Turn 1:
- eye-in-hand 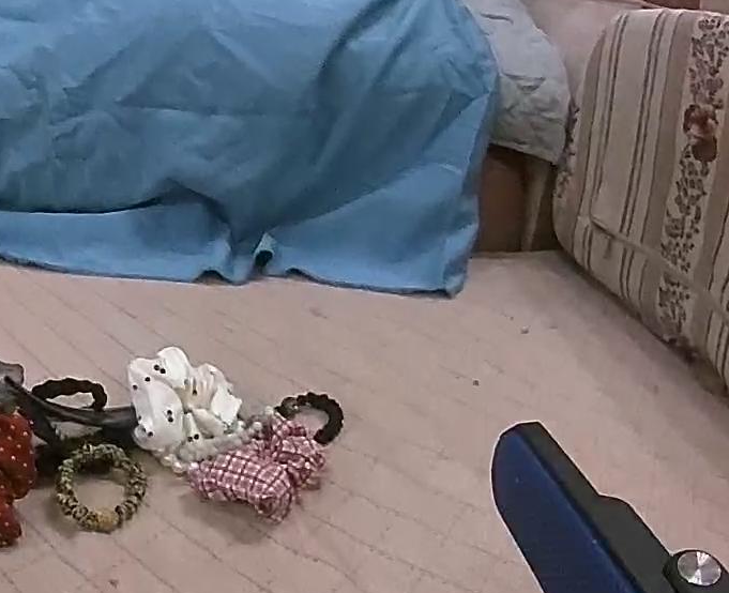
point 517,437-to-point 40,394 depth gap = 266 mm
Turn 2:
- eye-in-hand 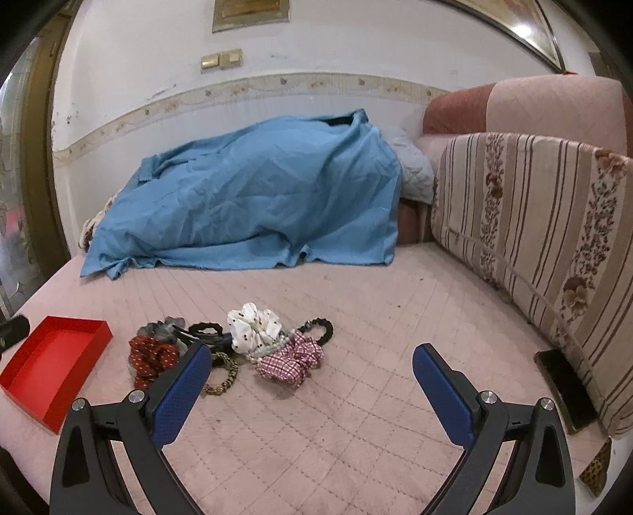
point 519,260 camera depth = 325 mm
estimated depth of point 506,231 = 355 mm
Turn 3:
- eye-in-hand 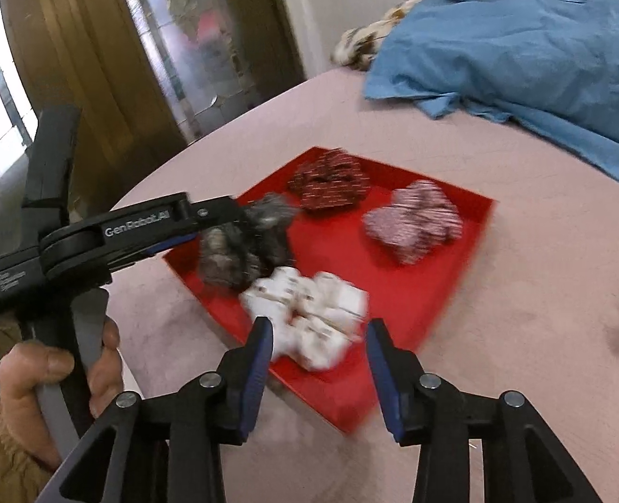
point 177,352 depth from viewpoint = 233 mm
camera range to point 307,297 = 210 mm
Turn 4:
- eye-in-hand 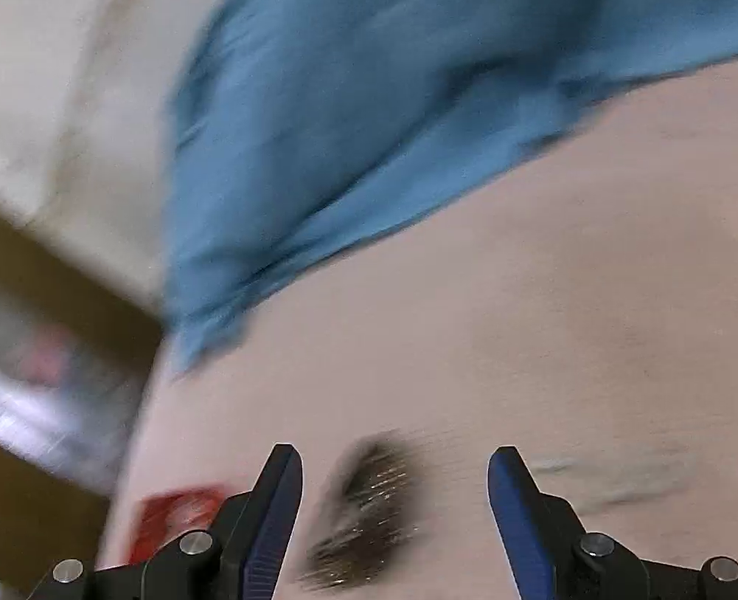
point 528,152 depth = 339 mm
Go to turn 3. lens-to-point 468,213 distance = 255 mm
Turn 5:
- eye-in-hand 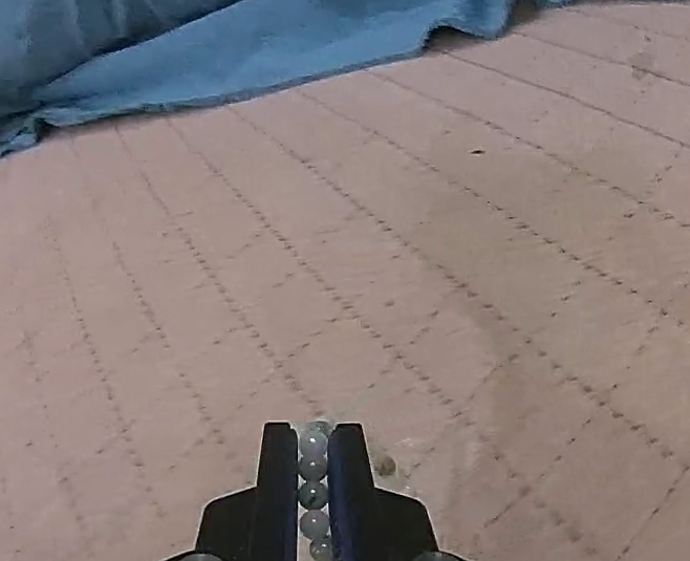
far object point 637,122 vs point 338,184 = Point 338,184
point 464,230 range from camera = 245 mm
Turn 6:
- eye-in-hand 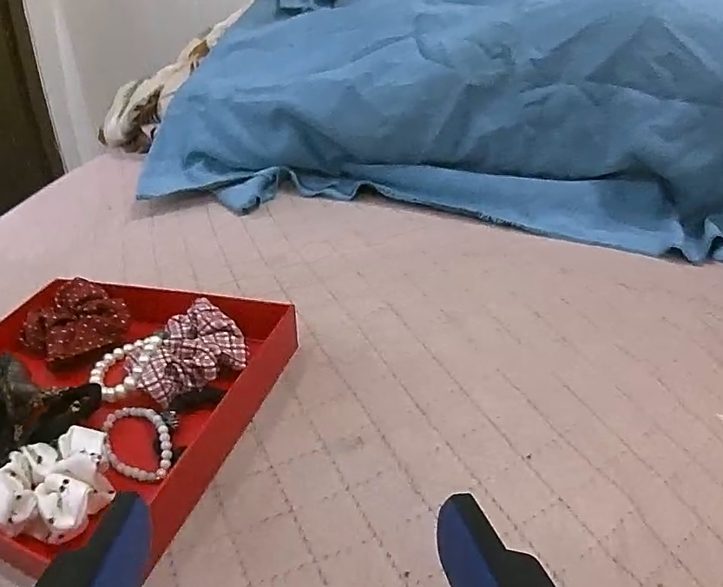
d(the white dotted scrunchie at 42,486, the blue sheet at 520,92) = 569 mm
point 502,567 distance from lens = 83 mm
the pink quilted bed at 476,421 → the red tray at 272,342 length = 138 mm
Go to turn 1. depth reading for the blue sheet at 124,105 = 631 mm
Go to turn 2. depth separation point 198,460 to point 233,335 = 137 mm
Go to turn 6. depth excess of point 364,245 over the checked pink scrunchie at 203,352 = 194 mm
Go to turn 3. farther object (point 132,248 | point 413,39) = Point 413,39
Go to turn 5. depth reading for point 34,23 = 450 mm
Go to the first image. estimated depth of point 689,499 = 431 mm
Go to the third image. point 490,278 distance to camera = 214 mm
